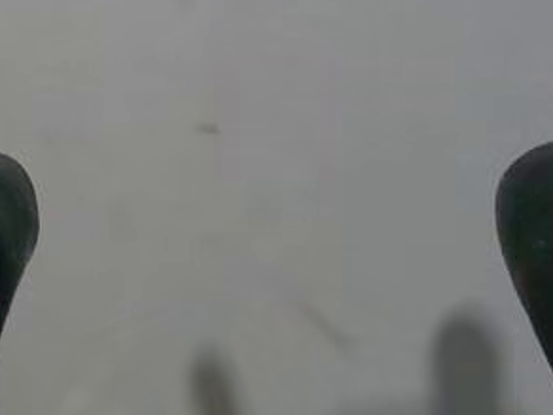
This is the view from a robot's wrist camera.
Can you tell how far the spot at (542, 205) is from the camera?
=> Approximately 9.6 cm.
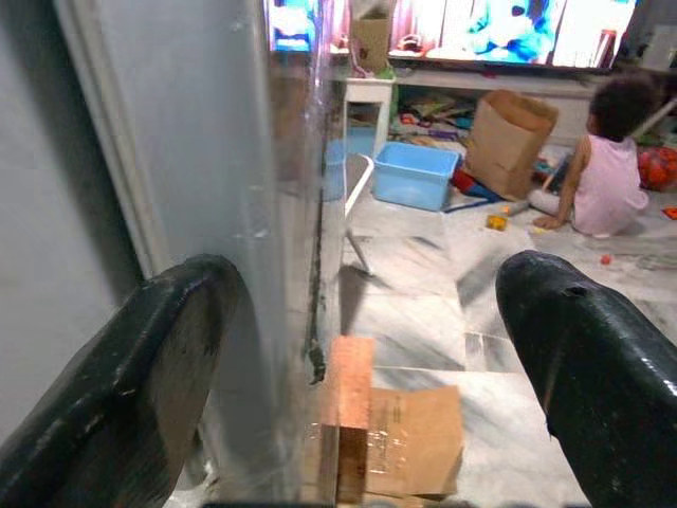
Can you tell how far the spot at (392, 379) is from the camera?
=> Approximately 100.1 cm.
